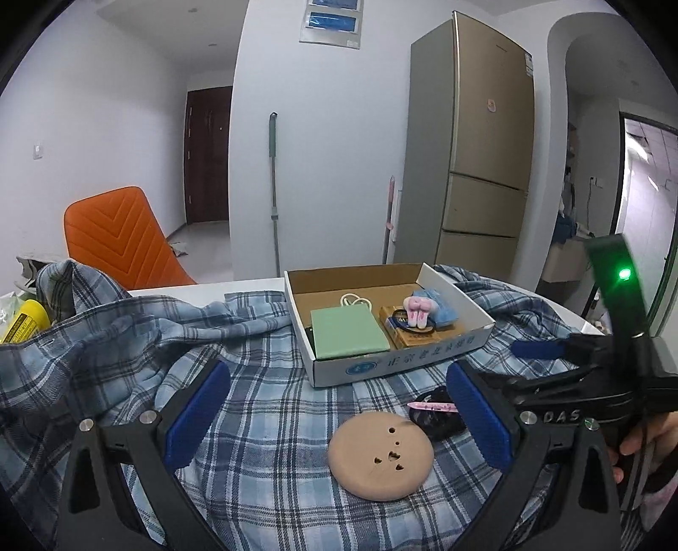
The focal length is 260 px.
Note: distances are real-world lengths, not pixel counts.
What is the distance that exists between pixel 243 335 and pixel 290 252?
1.189 meters

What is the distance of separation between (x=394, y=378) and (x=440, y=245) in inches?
36.31

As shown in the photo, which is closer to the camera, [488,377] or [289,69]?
[488,377]

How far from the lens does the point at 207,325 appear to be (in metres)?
0.269

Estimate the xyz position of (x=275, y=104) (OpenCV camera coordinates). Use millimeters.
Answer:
(-320, -919, 1058)

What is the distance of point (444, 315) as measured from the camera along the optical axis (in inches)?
13.18

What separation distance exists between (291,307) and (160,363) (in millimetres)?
166

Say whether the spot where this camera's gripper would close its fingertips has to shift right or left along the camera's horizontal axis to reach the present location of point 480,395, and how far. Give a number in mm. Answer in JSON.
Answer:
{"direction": "right", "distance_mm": 51}

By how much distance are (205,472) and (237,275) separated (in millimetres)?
1391

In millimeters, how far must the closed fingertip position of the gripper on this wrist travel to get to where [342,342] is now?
122

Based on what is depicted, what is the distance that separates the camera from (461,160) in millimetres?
884

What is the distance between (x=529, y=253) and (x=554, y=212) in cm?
35.6

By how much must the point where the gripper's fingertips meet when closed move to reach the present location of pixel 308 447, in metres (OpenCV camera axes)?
(-0.024, 0.094, 0.048)

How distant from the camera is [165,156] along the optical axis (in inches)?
98.04

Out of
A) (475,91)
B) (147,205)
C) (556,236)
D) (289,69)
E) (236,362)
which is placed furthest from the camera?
(556,236)

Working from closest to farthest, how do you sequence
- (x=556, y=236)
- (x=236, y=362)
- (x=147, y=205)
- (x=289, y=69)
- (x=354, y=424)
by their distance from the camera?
(x=354, y=424) → (x=236, y=362) → (x=147, y=205) → (x=289, y=69) → (x=556, y=236)

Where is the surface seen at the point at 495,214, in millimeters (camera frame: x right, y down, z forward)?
(729, -331, 1021)

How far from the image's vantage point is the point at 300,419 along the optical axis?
0.660 feet

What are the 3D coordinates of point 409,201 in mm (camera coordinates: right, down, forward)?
(383, -456, 1314)

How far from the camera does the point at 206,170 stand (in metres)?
3.236

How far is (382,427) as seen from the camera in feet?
0.614

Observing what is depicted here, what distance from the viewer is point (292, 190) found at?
129.0 centimetres

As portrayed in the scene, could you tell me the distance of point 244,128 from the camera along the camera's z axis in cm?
108.2

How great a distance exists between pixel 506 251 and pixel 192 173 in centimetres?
400.5

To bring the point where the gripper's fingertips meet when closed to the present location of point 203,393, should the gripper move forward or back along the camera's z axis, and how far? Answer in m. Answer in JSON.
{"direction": "back", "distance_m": 0.052}

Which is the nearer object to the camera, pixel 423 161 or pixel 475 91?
pixel 475 91

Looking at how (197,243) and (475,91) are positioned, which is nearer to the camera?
(475,91)
